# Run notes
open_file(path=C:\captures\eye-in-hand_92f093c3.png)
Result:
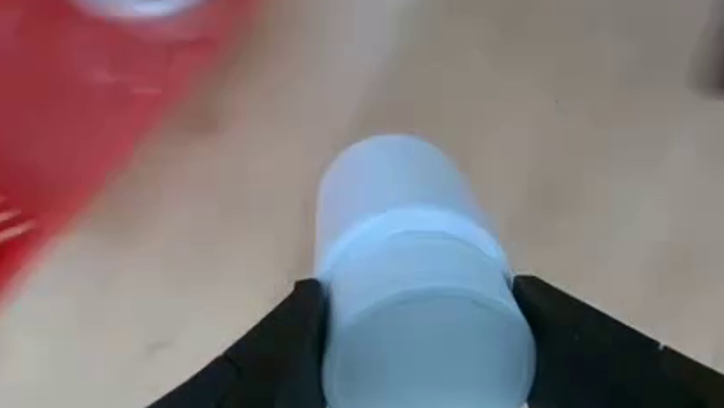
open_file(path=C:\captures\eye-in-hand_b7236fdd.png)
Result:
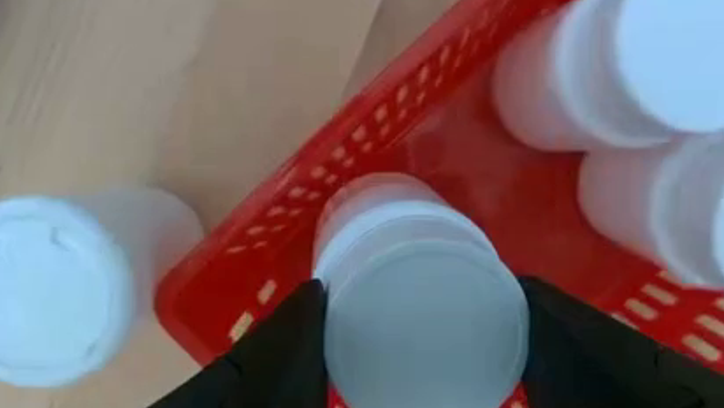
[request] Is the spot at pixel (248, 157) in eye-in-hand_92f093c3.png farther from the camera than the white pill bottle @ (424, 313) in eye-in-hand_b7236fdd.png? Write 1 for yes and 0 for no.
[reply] 1
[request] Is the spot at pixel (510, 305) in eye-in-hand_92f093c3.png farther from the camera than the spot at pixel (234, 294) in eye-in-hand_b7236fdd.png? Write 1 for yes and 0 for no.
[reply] 0
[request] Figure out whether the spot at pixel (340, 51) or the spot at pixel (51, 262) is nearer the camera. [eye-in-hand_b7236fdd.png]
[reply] The spot at pixel (51, 262).
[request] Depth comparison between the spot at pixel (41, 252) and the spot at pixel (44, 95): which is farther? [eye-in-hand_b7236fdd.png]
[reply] The spot at pixel (44, 95).
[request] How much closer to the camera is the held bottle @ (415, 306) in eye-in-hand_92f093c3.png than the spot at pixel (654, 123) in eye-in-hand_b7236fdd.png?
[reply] 0.025 m.
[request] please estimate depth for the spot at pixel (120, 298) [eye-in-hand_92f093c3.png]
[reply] Roughly 0.219 m.
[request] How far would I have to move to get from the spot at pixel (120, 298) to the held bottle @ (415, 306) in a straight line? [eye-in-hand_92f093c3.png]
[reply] Roughly 0.168 m.
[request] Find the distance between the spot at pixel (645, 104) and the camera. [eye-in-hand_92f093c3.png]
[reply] Roughly 0.230 m.
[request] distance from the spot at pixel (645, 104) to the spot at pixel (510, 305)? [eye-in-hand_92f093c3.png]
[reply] Roughly 0.179 m.
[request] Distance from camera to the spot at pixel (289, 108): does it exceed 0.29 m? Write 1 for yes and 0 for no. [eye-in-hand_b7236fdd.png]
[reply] 0
